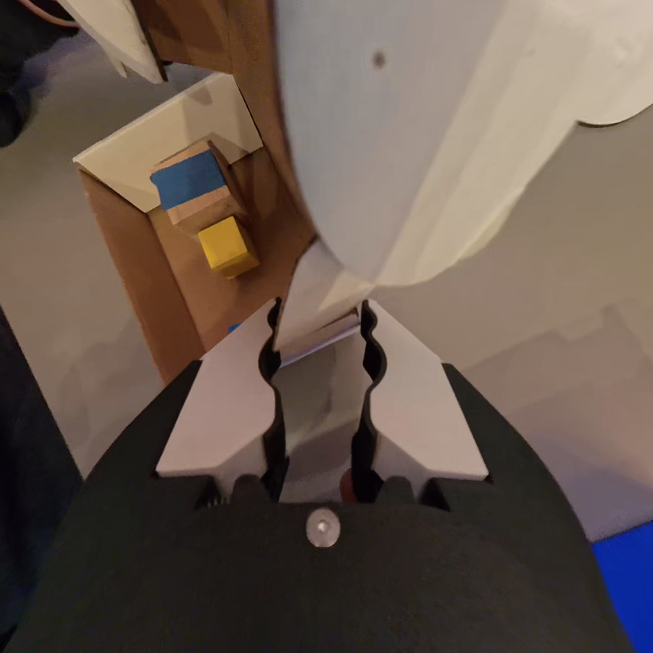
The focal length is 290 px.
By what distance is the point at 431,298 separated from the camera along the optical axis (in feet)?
0.620

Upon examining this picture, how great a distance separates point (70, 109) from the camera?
0.227m

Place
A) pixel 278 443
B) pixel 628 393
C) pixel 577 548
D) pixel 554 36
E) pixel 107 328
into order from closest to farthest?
pixel 554 36
pixel 577 548
pixel 278 443
pixel 628 393
pixel 107 328

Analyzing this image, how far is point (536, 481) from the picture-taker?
0.061 m

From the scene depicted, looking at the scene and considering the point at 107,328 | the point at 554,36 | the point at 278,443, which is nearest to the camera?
the point at 554,36

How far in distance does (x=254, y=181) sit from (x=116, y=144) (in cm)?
8.1

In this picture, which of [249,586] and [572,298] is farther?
[572,298]

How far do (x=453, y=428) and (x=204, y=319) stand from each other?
183 mm

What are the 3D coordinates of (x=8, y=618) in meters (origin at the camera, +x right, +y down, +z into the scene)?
(-0.265, 0.244, 0.227)

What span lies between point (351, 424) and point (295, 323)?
124 millimetres

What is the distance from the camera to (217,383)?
8.3 cm

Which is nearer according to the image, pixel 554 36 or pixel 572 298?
pixel 554 36

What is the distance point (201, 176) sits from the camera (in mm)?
165

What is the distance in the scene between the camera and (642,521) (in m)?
0.168

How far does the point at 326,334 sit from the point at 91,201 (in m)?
0.158

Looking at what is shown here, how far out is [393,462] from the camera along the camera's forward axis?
0.223 feet

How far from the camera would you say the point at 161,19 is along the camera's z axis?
0.119 m

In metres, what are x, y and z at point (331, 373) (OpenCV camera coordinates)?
(0.002, 0.033, 0.194)

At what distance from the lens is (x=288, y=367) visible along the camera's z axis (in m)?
0.198

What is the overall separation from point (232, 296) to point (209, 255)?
35mm

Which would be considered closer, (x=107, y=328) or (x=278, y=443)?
(x=278, y=443)

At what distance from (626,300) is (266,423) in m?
0.223

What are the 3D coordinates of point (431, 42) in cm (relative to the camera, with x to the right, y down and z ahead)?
(1.1, -3.1, 3.2)
